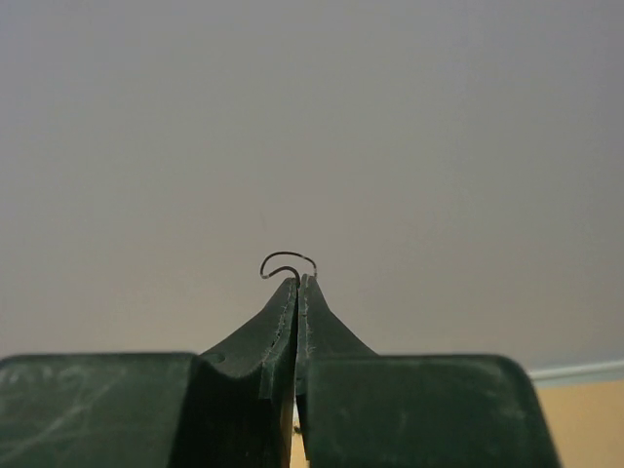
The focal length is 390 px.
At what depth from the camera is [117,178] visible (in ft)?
1.428

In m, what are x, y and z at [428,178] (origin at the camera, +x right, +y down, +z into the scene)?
(0.124, -0.062, 0.417)

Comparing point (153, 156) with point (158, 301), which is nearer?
point (153, 156)

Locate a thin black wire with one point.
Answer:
[283, 253]

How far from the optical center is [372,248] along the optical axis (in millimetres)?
468

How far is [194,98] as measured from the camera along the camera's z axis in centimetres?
38.4

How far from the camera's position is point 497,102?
0.371 m

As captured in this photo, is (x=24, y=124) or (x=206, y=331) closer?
(x=24, y=124)

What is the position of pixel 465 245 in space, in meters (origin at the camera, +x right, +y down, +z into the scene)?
(0.180, 0.010, 0.458)

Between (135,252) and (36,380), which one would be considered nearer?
(36,380)

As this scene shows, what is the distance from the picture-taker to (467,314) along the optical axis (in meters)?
0.513

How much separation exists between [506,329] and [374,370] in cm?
56.6

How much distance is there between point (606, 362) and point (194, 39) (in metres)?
0.669

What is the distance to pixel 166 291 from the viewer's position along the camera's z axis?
522 millimetres

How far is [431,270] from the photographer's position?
47.9 centimetres

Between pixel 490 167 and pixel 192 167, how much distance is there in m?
0.321

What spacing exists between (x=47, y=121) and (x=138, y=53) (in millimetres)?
133

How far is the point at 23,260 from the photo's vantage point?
0.507m
